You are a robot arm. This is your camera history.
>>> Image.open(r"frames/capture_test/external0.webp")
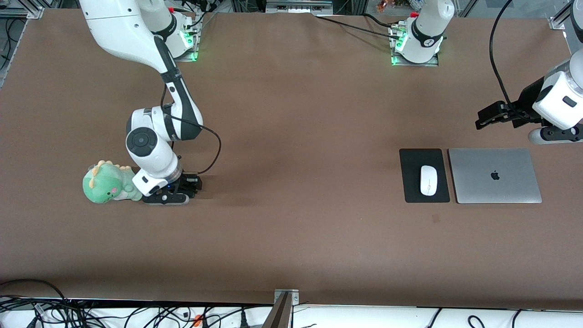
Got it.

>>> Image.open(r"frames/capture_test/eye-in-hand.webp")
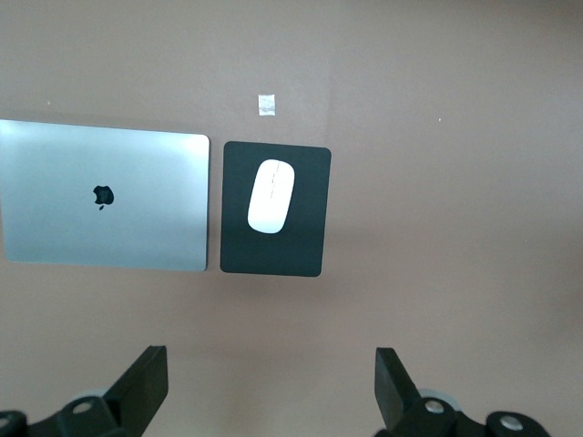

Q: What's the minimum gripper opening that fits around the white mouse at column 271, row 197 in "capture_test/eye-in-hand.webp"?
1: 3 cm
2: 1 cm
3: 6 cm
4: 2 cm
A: 3: 6 cm
